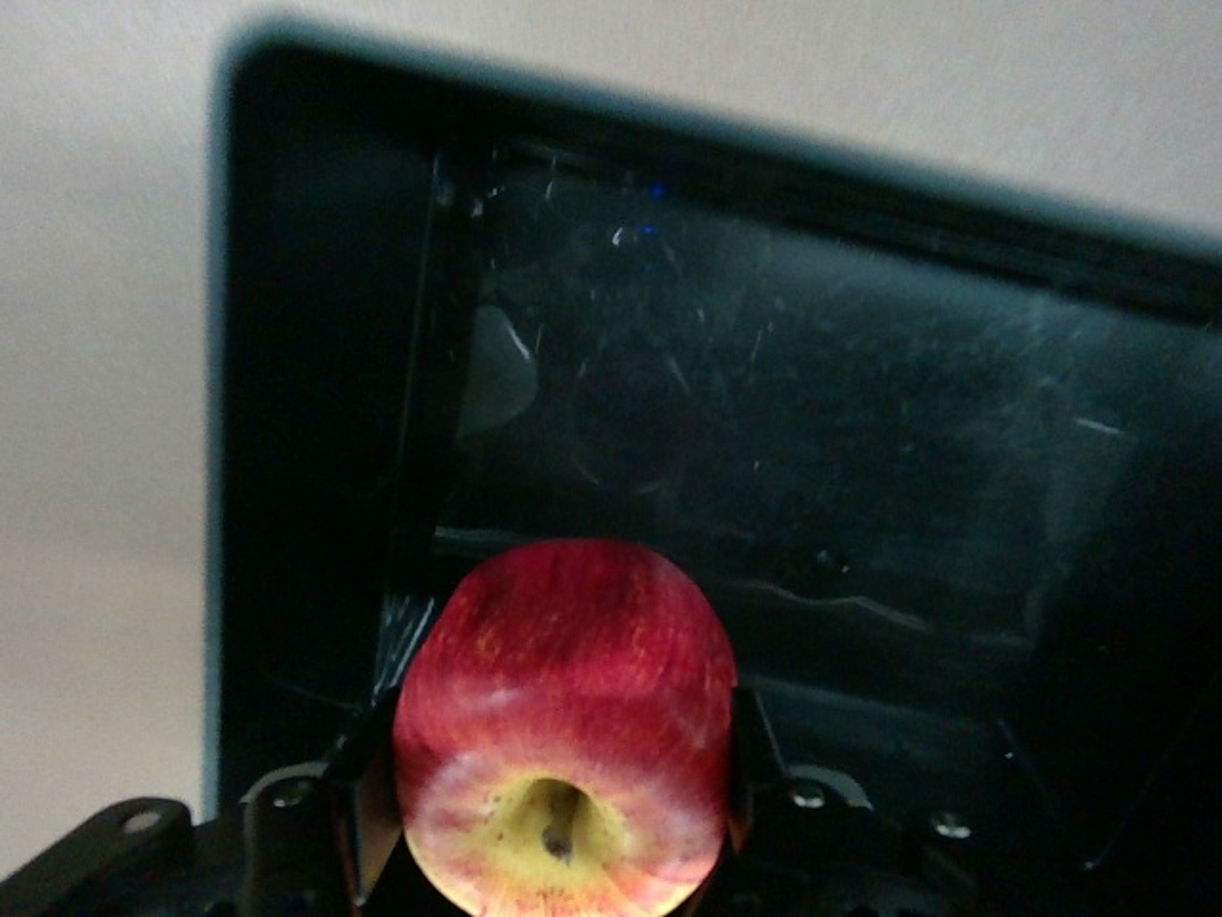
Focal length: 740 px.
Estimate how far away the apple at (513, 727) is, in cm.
13.7
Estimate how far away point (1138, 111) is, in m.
0.203
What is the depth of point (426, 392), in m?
0.246
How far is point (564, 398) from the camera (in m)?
0.244
